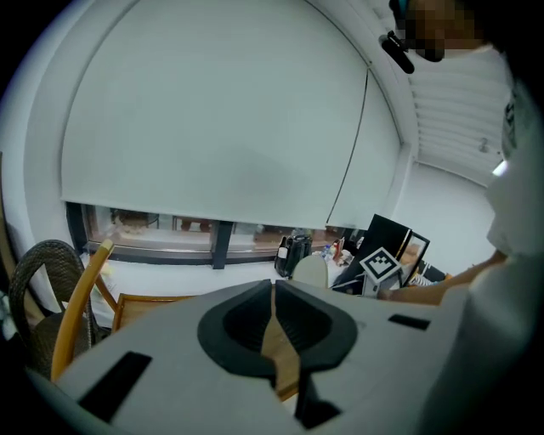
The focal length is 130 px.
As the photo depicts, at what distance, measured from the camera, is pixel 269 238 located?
1247mm

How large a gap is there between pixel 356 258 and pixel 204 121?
161.8 cm

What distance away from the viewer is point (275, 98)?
50.5 centimetres

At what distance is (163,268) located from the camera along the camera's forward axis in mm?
600

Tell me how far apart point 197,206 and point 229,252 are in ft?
1.574

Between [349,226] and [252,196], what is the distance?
1256 millimetres

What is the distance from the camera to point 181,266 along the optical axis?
67.2 centimetres

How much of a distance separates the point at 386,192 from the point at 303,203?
206.4 centimetres

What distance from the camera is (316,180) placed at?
83.4 cm

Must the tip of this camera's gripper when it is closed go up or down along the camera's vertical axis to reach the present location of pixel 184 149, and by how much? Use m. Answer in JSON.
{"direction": "up", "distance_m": 0.329}

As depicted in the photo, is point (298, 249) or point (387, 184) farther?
point (387, 184)

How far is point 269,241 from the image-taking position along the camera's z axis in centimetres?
124.7

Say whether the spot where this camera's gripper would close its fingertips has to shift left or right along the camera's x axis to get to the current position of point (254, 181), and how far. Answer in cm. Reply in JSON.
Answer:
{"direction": "left", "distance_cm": 9.4}

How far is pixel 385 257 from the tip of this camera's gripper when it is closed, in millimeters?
268

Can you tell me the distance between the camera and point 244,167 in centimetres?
57.9

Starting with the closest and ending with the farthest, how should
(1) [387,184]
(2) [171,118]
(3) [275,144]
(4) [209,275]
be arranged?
(2) [171,118]
(3) [275,144]
(4) [209,275]
(1) [387,184]

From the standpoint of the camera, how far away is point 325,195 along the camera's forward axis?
936 millimetres

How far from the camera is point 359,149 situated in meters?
0.970

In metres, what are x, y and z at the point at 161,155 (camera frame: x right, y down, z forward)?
(-0.438, -0.248, 0.390)

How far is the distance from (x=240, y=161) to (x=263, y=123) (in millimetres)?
220

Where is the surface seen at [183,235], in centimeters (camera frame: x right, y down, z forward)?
(-64.4, 13.1, 82.3)

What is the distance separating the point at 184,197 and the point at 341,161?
1.070m

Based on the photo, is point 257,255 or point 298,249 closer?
point 298,249

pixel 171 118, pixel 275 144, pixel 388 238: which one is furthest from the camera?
pixel 388 238

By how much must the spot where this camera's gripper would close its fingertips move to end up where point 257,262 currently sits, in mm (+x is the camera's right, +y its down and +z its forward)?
(-123, 297, 867)

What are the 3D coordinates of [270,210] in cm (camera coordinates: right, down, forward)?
(-0.6, -4.4, 74.4)

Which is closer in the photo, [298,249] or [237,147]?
[237,147]
